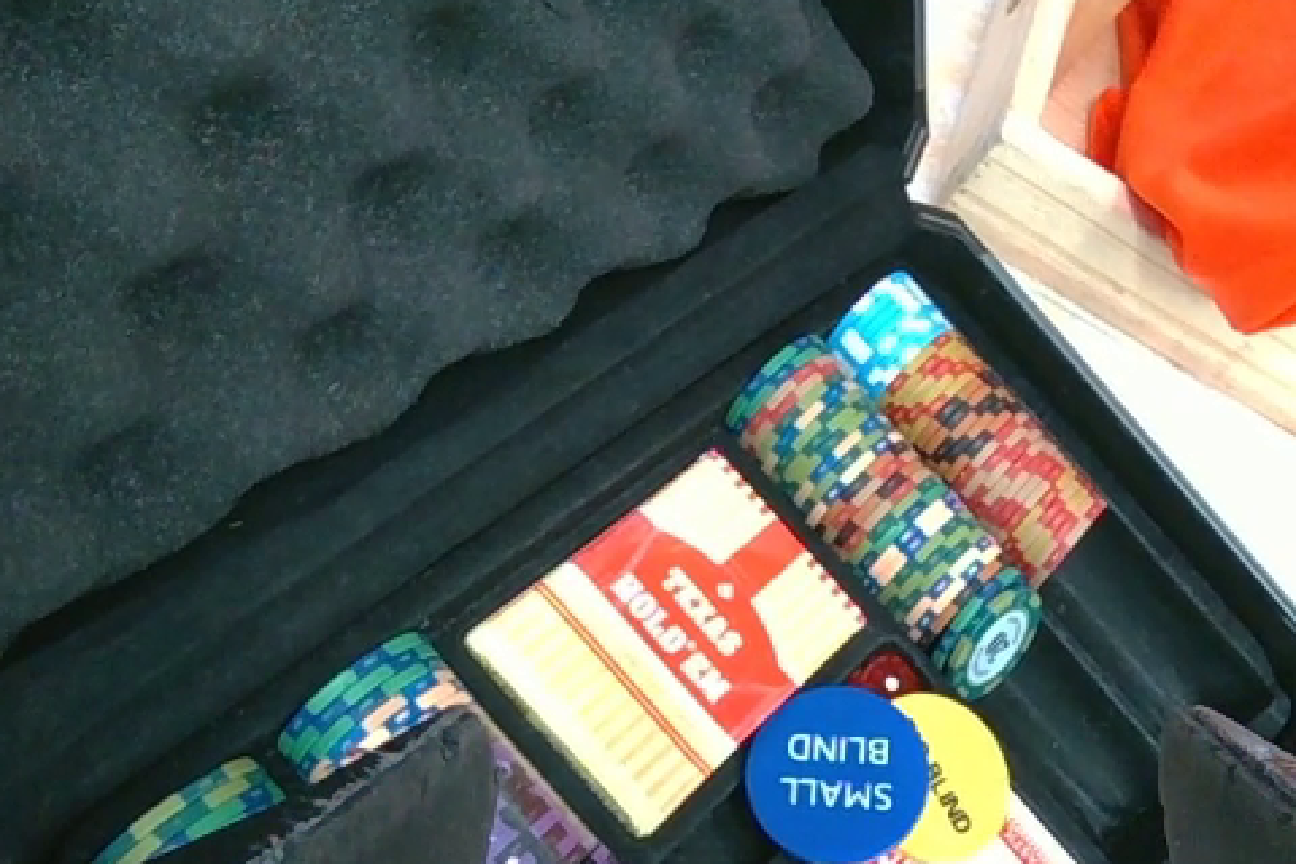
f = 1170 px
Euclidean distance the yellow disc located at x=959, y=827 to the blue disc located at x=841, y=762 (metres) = 0.039
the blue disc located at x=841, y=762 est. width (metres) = 0.047
